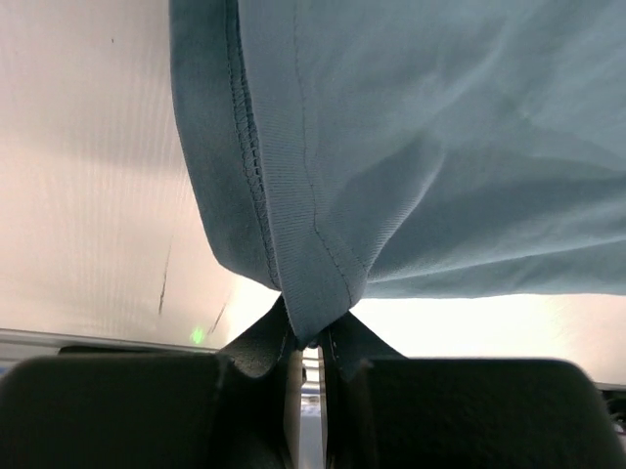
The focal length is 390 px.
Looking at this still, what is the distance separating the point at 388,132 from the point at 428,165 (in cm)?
2.9

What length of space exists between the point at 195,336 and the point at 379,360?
29.1 cm

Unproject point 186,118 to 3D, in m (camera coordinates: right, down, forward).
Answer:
(-0.052, -0.049, 0.153)

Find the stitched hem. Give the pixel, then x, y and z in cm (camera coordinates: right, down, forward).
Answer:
(305,294), at (-0.3, 1.6, 11.1)

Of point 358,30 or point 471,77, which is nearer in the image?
point 358,30

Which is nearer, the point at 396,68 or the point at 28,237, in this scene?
the point at 396,68

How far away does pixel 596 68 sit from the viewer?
0.158m

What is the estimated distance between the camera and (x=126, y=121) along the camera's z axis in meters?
0.159

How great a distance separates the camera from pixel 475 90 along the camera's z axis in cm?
16.1

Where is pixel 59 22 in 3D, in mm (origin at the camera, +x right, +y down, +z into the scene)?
(-88, -75, 130)

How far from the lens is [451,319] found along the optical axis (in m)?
0.313

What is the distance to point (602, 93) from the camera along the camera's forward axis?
16.7 cm

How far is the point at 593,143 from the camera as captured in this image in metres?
0.190

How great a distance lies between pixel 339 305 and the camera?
0.111 m

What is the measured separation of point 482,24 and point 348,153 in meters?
0.070

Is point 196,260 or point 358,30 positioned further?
point 196,260

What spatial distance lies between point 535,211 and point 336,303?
0.521 feet

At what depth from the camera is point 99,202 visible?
19.1 cm
